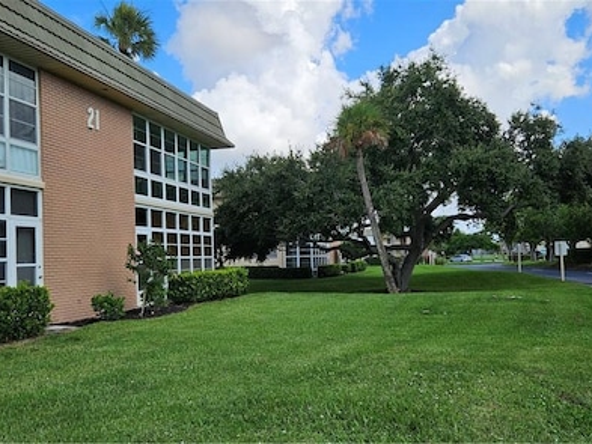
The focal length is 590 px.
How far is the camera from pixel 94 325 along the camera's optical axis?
11170 millimetres

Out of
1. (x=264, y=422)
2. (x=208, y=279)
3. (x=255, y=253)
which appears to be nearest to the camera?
(x=264, y=422)

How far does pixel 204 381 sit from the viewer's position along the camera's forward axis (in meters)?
6.17

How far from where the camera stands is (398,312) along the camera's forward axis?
12653 mm

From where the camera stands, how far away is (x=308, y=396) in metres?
5.48

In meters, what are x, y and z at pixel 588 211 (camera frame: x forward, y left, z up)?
(41.47, -20.08, 0.73)

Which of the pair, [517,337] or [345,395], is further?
[517,337]

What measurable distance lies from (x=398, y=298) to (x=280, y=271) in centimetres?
2272

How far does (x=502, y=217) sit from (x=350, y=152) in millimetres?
6663

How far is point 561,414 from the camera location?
5.21 m

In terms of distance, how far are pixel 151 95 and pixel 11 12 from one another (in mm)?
4951

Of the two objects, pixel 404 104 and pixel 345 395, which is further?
pixel 404 104

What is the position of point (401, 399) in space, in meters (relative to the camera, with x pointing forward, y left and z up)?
(5.41, -0.95, -1.61)

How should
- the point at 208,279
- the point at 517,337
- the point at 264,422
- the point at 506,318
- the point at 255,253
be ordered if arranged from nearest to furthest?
the point at 264,422 < the point at 517,337 < the point at 506,318 < the point at 208,279 < the point at 255,253

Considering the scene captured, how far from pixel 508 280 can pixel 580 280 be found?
330cm

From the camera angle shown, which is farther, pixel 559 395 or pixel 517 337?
pixel 517 337

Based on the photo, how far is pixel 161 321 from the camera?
11626 mm

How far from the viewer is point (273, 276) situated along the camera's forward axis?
37847mm

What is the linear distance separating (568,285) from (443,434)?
19.4 meters

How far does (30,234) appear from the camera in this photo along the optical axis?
11159mm

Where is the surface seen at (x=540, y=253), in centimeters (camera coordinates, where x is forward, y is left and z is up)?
(7929, -3214, -417)

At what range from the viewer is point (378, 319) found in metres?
11.5

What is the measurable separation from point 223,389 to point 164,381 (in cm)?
76
